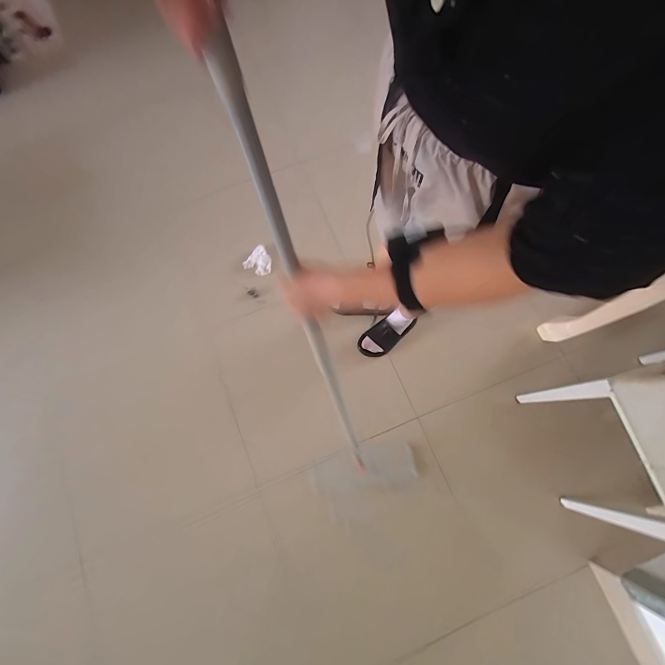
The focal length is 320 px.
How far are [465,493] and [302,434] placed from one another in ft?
1.907

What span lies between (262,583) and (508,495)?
32.36 inches

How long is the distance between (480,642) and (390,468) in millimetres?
1426

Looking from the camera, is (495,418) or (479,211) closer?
(479,211)

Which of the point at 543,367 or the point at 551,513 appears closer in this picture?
the point at 551,513

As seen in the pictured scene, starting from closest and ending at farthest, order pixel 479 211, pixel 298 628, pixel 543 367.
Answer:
1. pixel 479 211
2. pixel 298 628
3. pixel 543 367

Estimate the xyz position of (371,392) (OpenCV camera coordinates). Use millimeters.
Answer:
(141, 218, 1177)

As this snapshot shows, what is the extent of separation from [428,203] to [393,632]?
1.154m

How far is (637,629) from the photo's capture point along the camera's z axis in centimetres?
84.2

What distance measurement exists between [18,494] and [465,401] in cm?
175.4

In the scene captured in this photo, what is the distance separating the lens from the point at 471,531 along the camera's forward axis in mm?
1042

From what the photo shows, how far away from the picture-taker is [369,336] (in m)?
1.161

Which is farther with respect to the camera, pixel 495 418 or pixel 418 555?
pixel 495 418

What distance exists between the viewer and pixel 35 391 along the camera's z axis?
1.456 m

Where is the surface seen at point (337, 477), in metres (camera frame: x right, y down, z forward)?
(0.016, 0.480, 1.069)

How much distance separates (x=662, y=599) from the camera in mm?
781

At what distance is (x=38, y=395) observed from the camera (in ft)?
4.802

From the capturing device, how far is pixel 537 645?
1.546 meters

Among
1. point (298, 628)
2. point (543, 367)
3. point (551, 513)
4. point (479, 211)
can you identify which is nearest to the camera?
point (479, 211)

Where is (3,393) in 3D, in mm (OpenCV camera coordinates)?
(-1405, 259, 1373)

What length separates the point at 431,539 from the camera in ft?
3.386

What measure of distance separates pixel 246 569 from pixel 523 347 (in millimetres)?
1195

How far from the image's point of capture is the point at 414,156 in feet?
1.442
